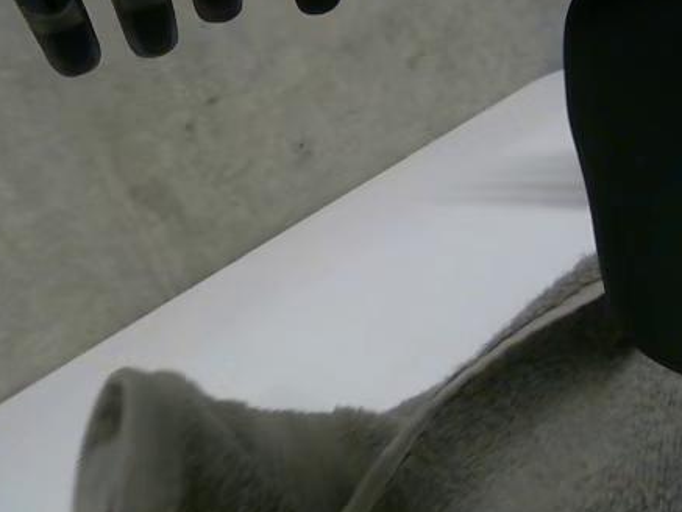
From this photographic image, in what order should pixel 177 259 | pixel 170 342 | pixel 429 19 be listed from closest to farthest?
1. pixel 170 342
2. pixel 177 259
3. pixel 429 19

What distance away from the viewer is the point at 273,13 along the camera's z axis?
68.0 centimetres

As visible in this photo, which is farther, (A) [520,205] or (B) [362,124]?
(B) [362,124]

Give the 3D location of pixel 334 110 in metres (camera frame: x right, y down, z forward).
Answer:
(-0.008, -0.177, 0.735)

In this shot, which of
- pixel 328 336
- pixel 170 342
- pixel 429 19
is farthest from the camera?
pixel 429 19

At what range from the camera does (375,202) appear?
692 mm

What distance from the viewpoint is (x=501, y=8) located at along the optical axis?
0.864 m

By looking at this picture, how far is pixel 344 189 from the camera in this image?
75.1cm

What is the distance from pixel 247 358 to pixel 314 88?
36.9 cm

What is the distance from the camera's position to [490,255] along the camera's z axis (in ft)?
1.649

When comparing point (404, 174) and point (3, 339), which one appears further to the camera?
point (404, 174)

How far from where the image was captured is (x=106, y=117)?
59.9 cm

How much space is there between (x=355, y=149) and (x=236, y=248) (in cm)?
19.6

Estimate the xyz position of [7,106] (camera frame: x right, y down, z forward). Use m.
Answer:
(-0.306, -0.137, 0.552)

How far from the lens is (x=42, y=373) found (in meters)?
0.590

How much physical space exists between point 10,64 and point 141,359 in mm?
295

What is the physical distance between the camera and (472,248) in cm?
52.1

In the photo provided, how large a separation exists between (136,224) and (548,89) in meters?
0.577

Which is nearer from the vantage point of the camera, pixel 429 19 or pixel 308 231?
pixel 308 231

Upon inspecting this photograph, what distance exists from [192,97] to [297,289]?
24.6 cm

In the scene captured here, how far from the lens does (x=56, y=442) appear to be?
468 millimetres

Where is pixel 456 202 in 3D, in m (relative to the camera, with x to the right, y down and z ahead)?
(0.116, -0.055, 0.618)

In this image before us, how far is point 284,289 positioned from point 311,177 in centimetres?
20.5
